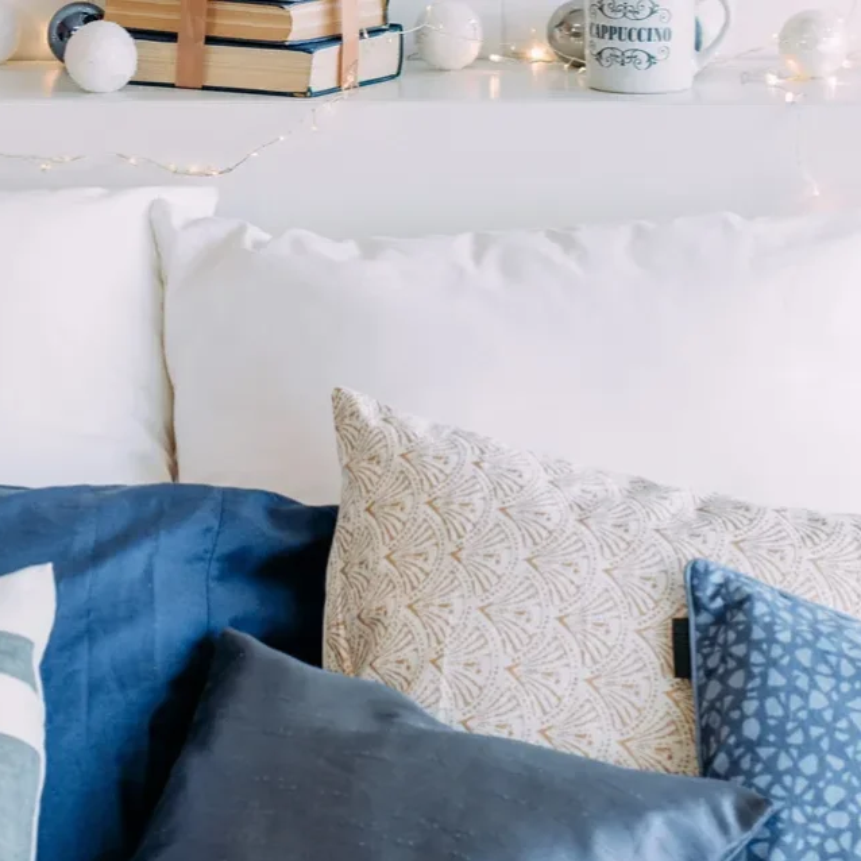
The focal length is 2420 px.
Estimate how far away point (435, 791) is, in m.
1.453
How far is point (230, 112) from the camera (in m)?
1.960
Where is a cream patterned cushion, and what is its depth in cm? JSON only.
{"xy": [599, 583], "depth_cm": 156.5}
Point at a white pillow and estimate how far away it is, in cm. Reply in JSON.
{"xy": [587, 350], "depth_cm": 175.0}
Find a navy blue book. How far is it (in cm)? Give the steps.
Pixel: (275, 62)
Opposite edges: (141, 66), (400, 60)
Apparent size = sqrt((400 - 141)^2 + (66 - 60)^2) = 259 px
True size: about 21.1 cm
Distance = focal length * true size / apparent size = 2420 * 21.1 / 259 = 197.2 cm
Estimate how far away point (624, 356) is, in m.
1.745
